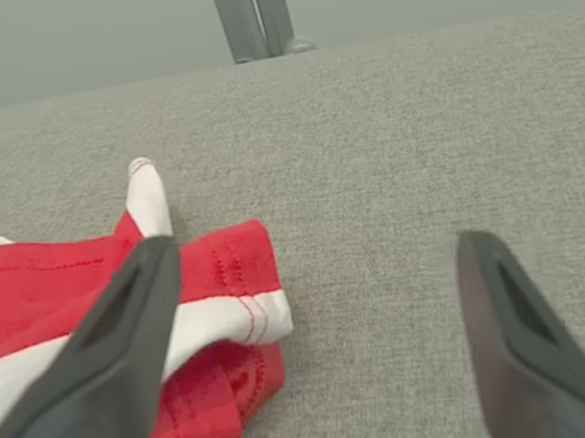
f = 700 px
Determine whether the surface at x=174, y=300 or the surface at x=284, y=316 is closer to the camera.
The nearer to the camera, of the surface at x=174, y=300 and the surface at x=284, y=316, is the surface at x=174, y=300.
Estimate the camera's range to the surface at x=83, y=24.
The surface at x=83, y=24 lies at roughly 73.3 cm from the camera.
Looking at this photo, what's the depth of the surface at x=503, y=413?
The estimated depth of the surface at x=503, y=413 from the camera is 8.5 cm.
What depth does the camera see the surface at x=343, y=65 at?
Seen from the camera, the surface at x=343, y=65 lies at a depth of 39.1 cm.
